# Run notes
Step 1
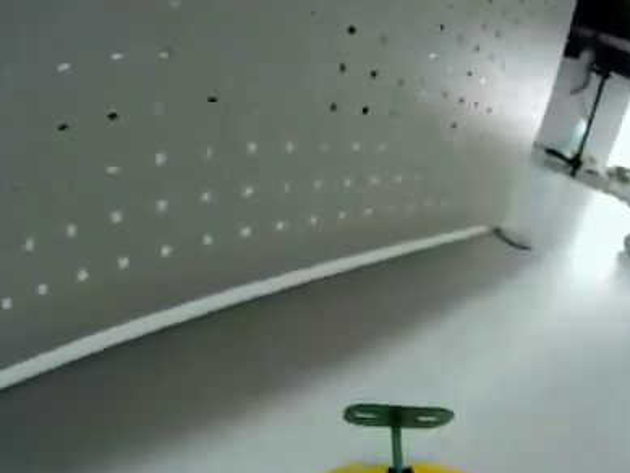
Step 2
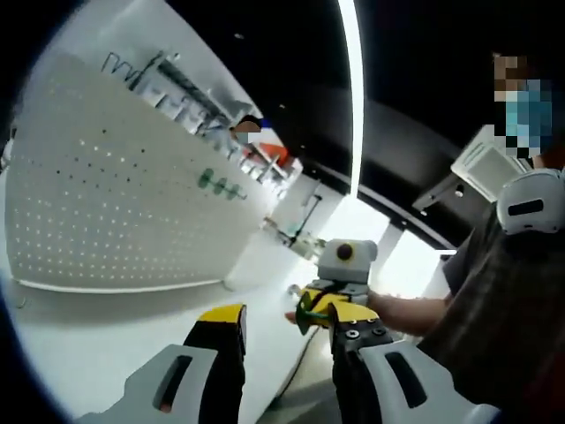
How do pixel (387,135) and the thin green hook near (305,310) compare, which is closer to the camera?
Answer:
The thin green hook near (305,310)
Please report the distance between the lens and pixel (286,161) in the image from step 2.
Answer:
4.894 meters
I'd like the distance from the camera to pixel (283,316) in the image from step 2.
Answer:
0.654 meters
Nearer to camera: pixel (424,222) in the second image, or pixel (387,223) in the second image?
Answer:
Pixel (424,222) in the second image
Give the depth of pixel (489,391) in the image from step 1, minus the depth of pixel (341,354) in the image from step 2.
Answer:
0.108 meters
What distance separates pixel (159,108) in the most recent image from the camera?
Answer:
1.458 meters
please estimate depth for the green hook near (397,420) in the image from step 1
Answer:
0.122 meters
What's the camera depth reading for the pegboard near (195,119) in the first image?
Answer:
0.163 meters
